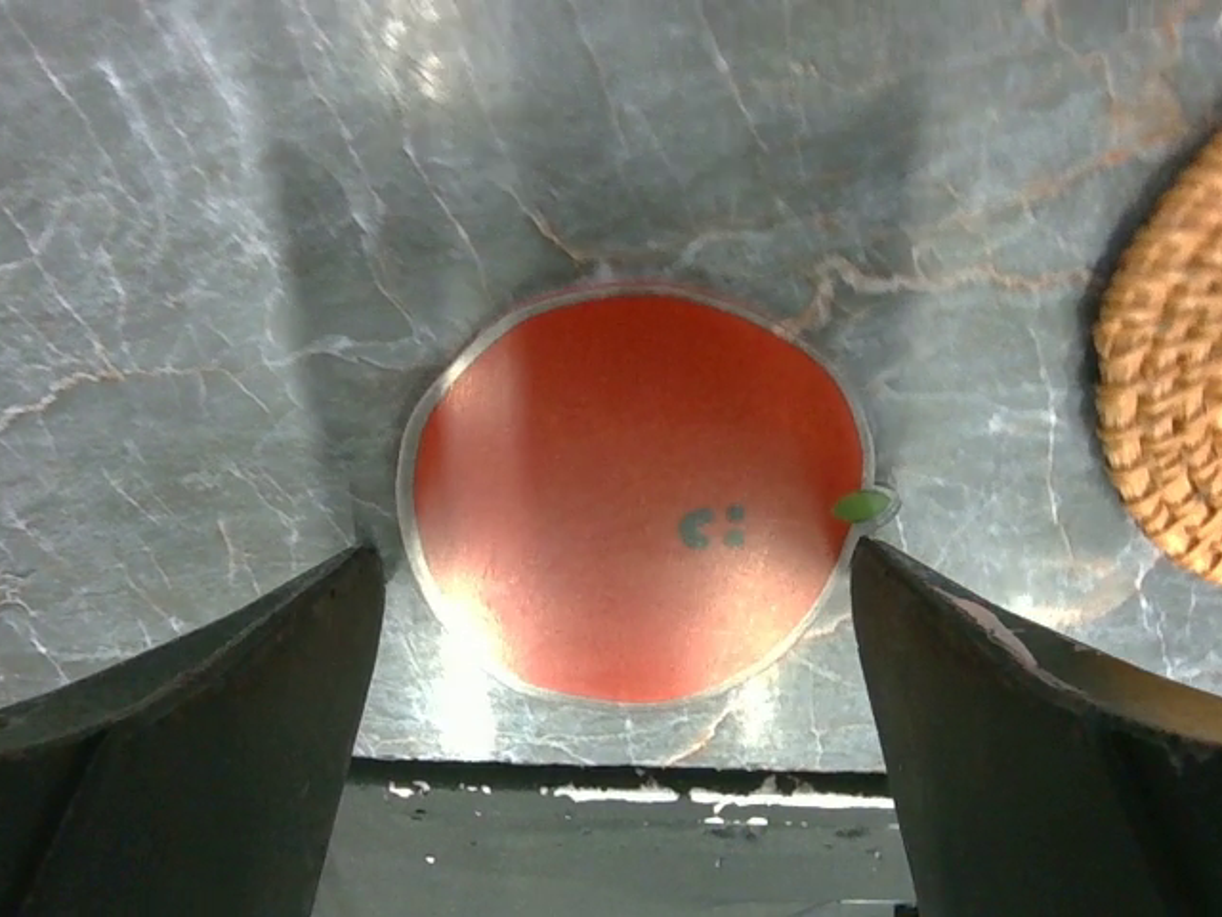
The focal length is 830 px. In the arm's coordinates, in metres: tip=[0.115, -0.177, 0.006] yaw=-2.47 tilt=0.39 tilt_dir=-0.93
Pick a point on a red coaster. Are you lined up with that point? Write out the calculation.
Red coaster: pixel (634, 449)
Spot straight below the gripper: (611, 563)
Offset right in the picture ≈ 0.005 m
Offset up in the picture ≈ 0.024 m
Picture right, in the arm's axes = (cos(yaw), sin(yaw)) = (cos(-2.47), sin(-2.47)) = (-0.783, -0.622)
Picture up, in the arm's axes = (-sin(yaw), cos(yaw)) = (0.622, -0.783)
Move = offset right × picture right + offset up × picture up = 0.005 × (-0.783, -0.622) + 0.024 × (0.622, -0.783) = (0.011, -0.022) m
Goal = tip + move = (0.115, -0.177) + (0.011, -0.022) = (0.126, -0.199) m
Length of the move = √(0.011² + (-0.022)²) = 0.025 m
Lined up (within 0.02 m)? 0.025 ≥ 0.02, so no
